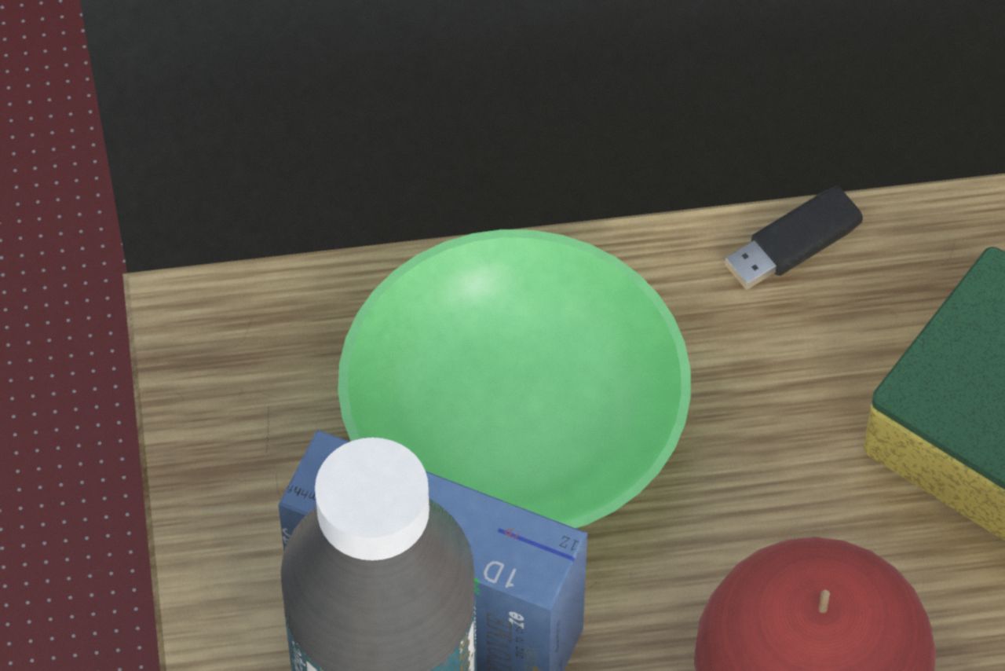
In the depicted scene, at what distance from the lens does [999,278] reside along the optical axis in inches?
45.75

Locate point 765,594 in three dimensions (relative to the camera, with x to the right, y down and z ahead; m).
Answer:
(0.077, 0.076, 1.079)

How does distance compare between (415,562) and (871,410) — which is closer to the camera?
(415,562)

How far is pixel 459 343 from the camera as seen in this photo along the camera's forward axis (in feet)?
3.90

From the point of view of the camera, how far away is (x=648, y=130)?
149.8 centimetres

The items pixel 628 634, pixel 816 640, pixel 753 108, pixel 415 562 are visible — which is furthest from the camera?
pixel 753 108

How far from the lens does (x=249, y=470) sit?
3.839 feet

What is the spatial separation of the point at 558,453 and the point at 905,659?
14.7 centimetres

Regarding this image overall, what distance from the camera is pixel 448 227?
1543 millimetres

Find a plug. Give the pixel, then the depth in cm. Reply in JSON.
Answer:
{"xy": [795, 237], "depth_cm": 120.3}

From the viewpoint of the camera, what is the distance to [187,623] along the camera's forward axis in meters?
1.14

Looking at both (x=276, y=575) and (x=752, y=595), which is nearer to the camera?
(x=752, y=595)

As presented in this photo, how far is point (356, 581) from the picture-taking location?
3.263ft

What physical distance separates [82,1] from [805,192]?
0.34m

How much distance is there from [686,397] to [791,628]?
4.26 inches

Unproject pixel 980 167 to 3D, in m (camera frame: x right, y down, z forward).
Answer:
(0.202, -0.071, 1.558)

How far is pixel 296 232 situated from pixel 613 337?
14.60 inches

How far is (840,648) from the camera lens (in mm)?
1068
